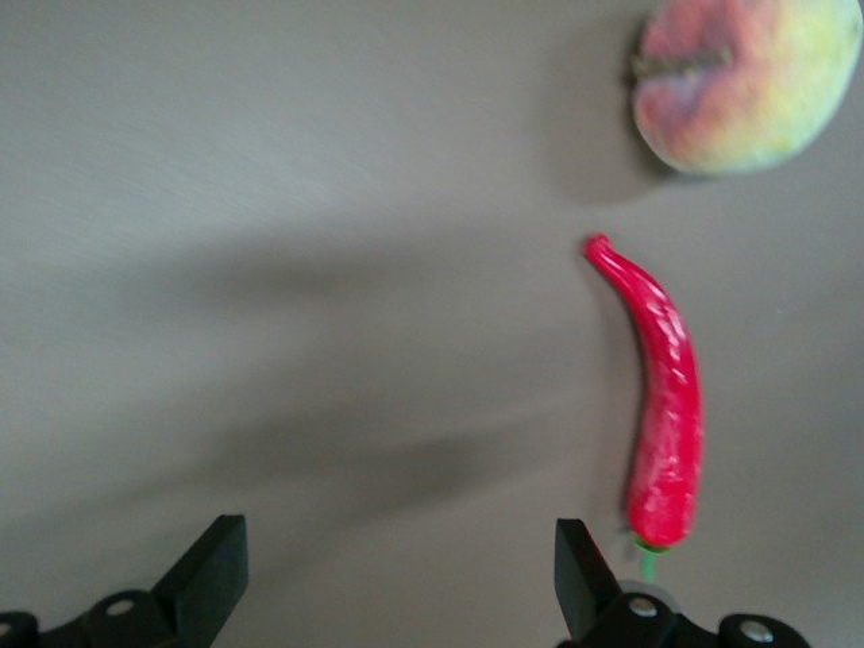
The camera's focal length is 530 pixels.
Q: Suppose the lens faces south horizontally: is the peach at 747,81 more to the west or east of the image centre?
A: West
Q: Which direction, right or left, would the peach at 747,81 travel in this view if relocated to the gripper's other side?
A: Left
